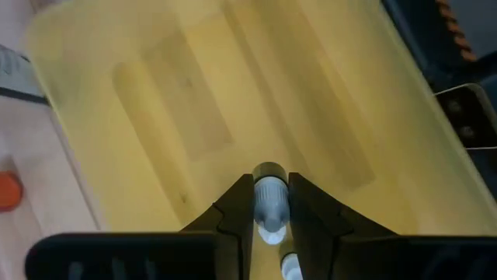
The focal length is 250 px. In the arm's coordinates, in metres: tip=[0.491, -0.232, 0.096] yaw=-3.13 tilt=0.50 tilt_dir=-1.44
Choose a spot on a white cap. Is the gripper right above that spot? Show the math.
White cap: pixel (290, 267)
Going straight down, the gripper lands at: (273, 186)
Gap right in the image ≈ 0.010 m
Gap up in the image ≈ -0.052 m
Image right, in the arm's axes = (cos(yaw), sin(yaw)) = (cos(-3.13), sin(-3.13)) = (-1.000, -0.012)
Image up, in the arm's axes = (-sin(yaw), cos(yaw)) = (0.012, -1.000)
Move = gap right × image right + gap up × image up = 0.010 × (-1.000, -0.012) + (-0.052) × (0.012, -1.000) = (-0.011, 0.052) m
New position = tip + move = (0.491, -0.232) + (-0.011, 0.052) = (0.480, -0.180) m
Length of the move = √((-0.011)² + 0.052²) = 0.053 m
Lined up (within 0.02 m)? 0.053 ≥ 0.02, so no
